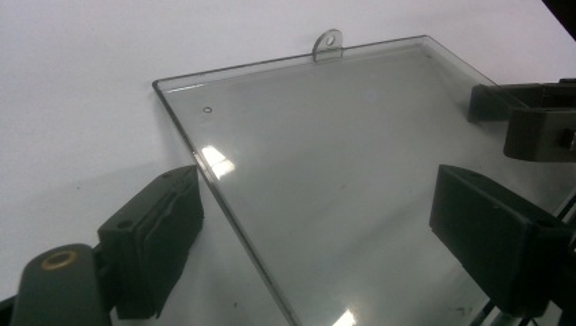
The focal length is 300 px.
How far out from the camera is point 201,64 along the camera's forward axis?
128 millimetres

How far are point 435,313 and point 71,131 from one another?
150 mm

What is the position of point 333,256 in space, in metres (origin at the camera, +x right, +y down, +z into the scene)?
(0.018, 0.037, 0.116)

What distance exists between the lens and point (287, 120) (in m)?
0.134

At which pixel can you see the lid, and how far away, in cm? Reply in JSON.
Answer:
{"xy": [326, 184], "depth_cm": 12.9}

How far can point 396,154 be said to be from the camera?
15.4 cm

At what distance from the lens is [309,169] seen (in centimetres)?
12.8

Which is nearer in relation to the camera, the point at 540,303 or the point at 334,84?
the point at 540,303

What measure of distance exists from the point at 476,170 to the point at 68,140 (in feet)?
0.649

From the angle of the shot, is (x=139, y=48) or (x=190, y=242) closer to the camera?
(x=190, y=242)

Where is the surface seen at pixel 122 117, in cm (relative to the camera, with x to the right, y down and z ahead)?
(-5.9, -1.6, 10.5)

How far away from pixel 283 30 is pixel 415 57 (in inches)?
3.87

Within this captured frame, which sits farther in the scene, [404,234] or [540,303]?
[404,234]

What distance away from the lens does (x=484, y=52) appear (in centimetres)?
24.6

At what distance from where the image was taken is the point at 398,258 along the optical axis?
127 millimetres

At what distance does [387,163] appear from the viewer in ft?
0.488

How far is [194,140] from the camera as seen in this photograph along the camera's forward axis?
0.113 metres

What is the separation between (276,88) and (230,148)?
40 millimetres
